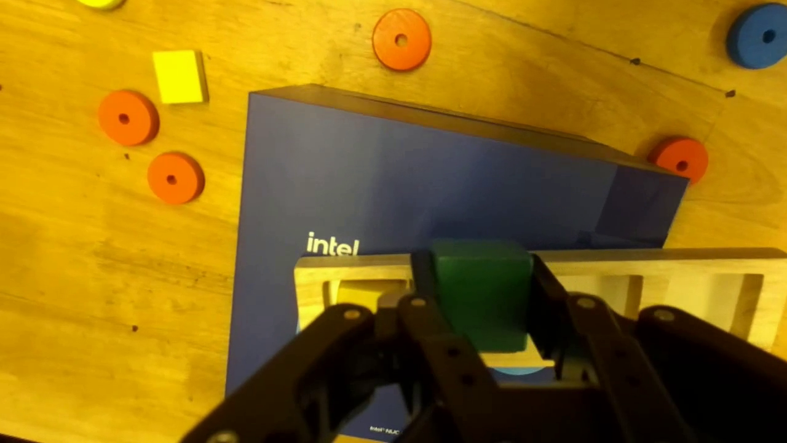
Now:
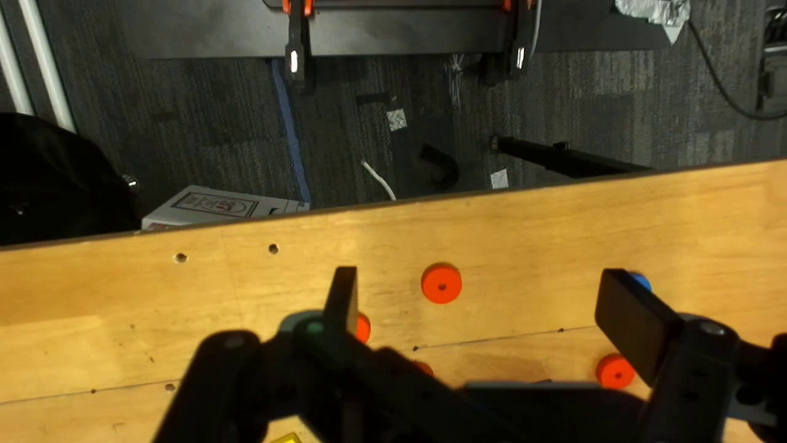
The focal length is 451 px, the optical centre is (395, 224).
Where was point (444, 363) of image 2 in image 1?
[451, 37]
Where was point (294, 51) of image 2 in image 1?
out of view
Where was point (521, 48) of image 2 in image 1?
out of view
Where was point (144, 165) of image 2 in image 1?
out of view
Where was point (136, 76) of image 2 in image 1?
out of view
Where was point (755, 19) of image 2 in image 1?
out of view
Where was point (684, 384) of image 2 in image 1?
on the gripper
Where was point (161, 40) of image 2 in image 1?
out of view
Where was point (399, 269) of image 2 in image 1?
out of view
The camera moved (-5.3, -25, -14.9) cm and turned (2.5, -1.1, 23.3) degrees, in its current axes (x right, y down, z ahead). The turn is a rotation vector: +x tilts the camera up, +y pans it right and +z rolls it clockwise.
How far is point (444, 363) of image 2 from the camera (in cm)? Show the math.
Same point in image 1: (451, 37)
Lens distortion: small
With the camera's turn undone = (451, 37) rotated by (-2.5, 1.1, -23.3) degrees = (385, 51)
Shift in y = 51 - 363 = -312 px
Pixels from centre = 51 - 224 = -173 px
Depth = (focal length × move down - pixels from centre × move ahead) / shift = (451 × (-25) - (-173) × (-14.9)) / (-312) = (-11275 - 2577.7) / (-312) = -13852.7 / (-312) = 44.4 cm
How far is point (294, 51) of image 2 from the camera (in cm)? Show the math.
Same point in image 1: out of view, so can't triangulate
Depth by eye ≈ 43.9 cm
